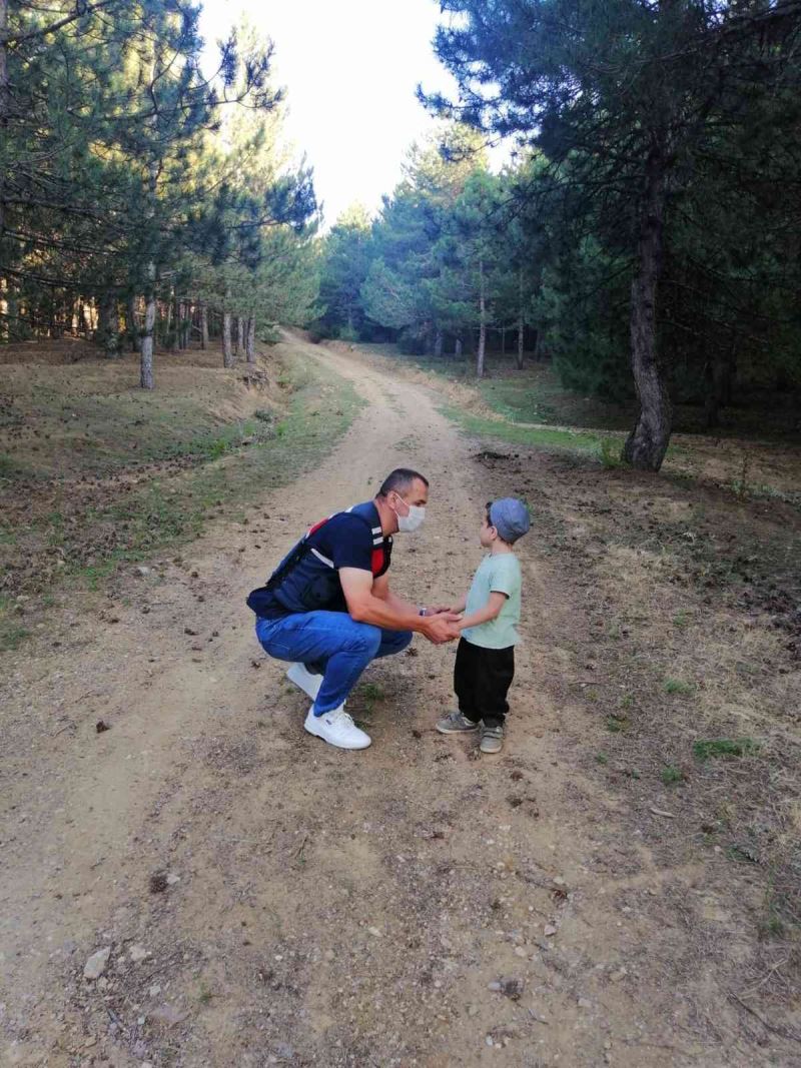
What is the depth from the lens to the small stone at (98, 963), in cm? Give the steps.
Edge pixels: (105, 947), (88, 980)
Actual size across the line of sight ~ 13.5 cm
Apparent size = sqrt((105 - 88)**2 + (980 - 947)**2) = 37 px
Focal length ~ 690 px
Depth = focal length * actual size / apparent size = 690 * 13.5 / 37 = 251.8 cm
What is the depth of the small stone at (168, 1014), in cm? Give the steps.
Edge pixels: (152, 1010), (185, 1020)
Actual size across the line of sight ~ 11.5 cm
Apparent size = sqrt((185 - 152)**2 + (1020 - 1010)**2) = 34 px
Depth = focal length * actual size / apparent size = 690 * 11.5 / 34 = 233.4 cm
